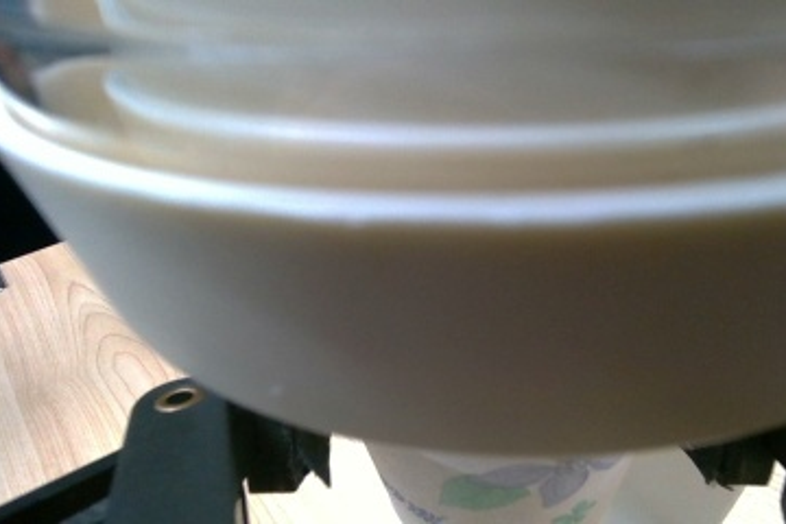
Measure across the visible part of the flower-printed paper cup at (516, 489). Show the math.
Actual size ≈ 4.1 cm
Opposite edges: (385, 483), (612, 495)
Size in pixels = √((612 − 385)² + (495 − 483)²) = 227 px
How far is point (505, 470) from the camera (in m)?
0.071
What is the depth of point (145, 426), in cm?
6.3
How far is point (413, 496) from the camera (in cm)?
8.3
